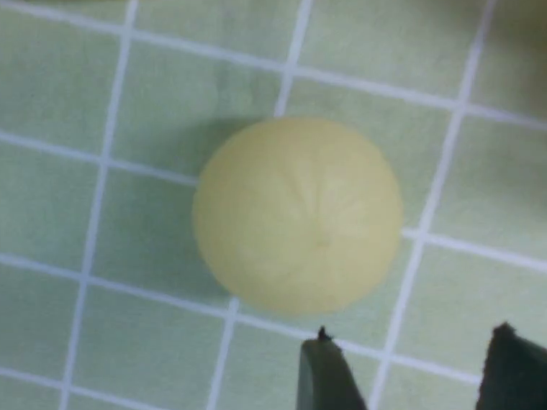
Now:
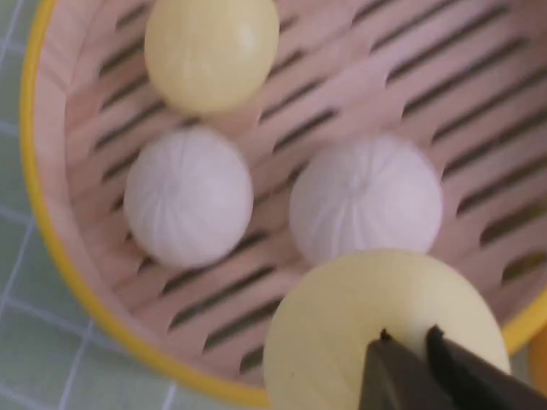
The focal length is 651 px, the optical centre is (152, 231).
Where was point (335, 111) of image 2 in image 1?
out of view
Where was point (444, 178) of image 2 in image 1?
out of view
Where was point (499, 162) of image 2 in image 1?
out of view
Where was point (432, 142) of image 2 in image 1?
out of view
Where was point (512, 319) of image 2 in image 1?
out of view
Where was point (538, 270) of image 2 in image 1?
out of view
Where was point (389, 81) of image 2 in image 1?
out of view
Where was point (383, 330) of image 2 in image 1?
moved
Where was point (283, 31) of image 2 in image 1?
out of view
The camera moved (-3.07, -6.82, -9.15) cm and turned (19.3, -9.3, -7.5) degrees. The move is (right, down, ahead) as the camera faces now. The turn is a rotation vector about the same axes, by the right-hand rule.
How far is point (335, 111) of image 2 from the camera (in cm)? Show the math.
Same point in image 1: out of view, so can't triangulate
Depth ≈ 27.4 cm
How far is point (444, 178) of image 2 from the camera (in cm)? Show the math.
Same point in image 1: out of view, so can't triangulate
Depth ≈ 25.6 cm
